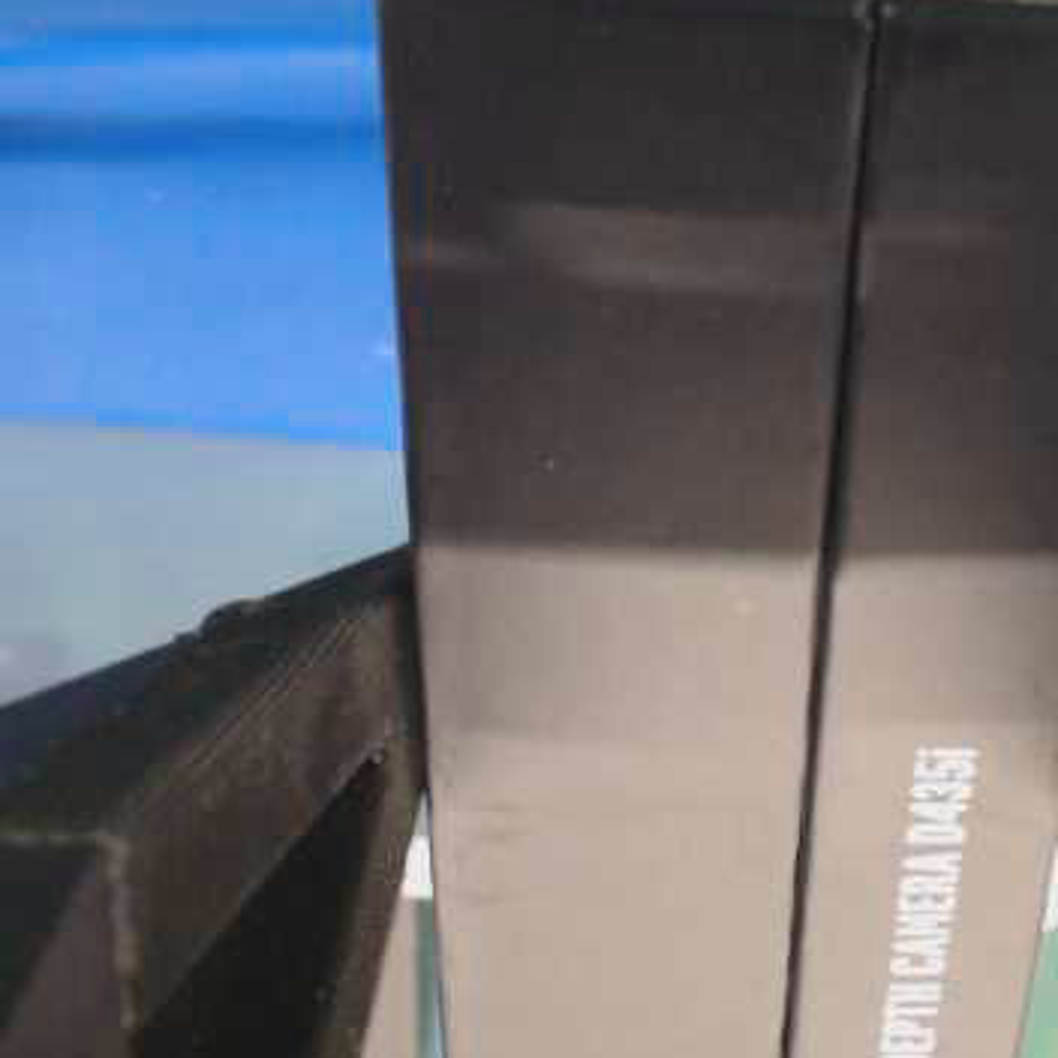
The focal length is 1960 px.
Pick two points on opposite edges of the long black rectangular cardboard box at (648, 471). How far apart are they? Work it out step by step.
Physical span ≈ 2.6 cm
Endpoints: (410, 471), (825, 471)
Apparent span = 825 − 410 = 415 px
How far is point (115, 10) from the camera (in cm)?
38.7
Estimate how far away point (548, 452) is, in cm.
12.0
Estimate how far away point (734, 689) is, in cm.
13.2
